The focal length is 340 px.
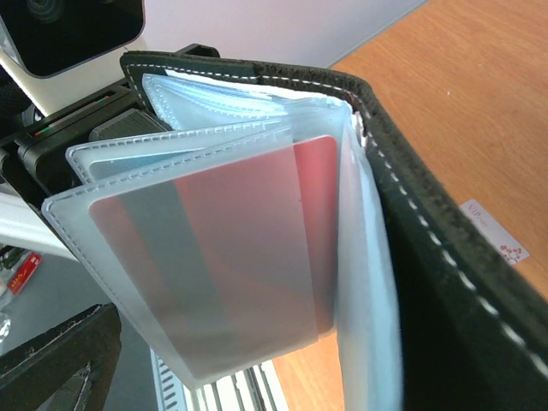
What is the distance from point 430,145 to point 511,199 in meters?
0.121

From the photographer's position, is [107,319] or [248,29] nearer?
[107,319]

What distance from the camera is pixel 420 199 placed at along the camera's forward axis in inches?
2.37

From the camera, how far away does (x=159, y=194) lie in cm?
7.4

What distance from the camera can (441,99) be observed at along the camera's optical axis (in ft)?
1.592

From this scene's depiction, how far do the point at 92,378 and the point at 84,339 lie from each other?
1.3cm

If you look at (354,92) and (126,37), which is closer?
(354,92)

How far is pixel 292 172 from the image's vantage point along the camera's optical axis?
8.1 cm

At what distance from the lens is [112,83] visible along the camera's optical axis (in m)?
0.135

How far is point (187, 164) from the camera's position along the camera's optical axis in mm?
71

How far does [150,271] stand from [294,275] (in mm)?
42

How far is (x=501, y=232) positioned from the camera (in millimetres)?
369

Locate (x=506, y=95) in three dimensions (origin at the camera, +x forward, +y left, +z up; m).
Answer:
(0.444, -0.313, 0.144)

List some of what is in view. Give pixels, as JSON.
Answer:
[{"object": "snagging red card", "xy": [248, 231]}]

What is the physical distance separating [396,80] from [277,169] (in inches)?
21.11

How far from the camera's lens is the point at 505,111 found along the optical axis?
0.433 meters

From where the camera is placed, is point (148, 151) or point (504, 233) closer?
point (148, 151)

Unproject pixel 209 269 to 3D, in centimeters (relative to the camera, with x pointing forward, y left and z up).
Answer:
(9.2, 1.7, -1.8)
